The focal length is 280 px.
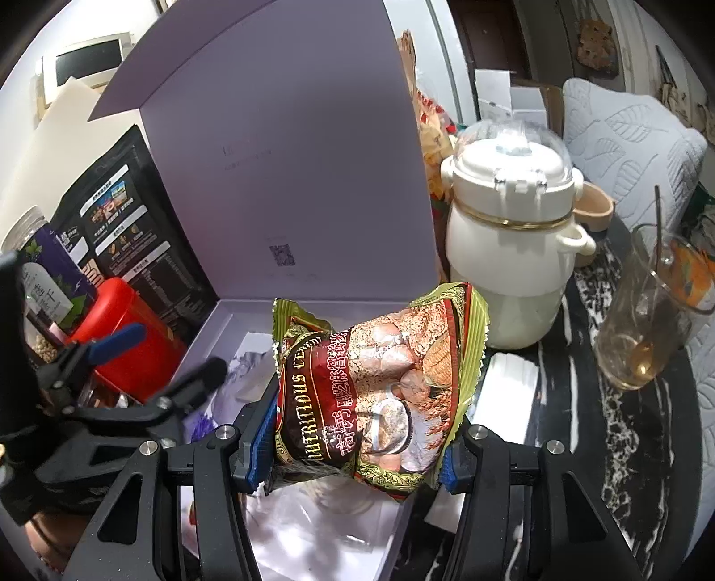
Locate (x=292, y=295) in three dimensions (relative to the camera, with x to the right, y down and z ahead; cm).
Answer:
(-5.0, -0.8, 22.9)

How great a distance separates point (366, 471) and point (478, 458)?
35mm

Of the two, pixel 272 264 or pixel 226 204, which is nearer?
pixel 226 204

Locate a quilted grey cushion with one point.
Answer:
[626,130]

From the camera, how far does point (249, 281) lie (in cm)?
23.6

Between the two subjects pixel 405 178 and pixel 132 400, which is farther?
pixel 132 400

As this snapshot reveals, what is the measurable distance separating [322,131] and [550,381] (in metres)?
0.24

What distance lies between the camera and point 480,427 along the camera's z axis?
7.9cm

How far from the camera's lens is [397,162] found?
0.13 m

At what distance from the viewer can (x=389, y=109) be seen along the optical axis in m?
0.11

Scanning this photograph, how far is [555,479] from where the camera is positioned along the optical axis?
0.159ft

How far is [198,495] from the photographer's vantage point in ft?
0.16

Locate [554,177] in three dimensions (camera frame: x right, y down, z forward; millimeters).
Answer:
(104, -65, 101)

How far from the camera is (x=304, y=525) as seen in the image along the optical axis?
15.0 centimetres

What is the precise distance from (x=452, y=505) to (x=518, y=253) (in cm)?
15.1

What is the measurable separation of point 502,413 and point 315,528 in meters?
0.15

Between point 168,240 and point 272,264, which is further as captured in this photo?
point 168,240

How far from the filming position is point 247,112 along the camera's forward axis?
132 mm
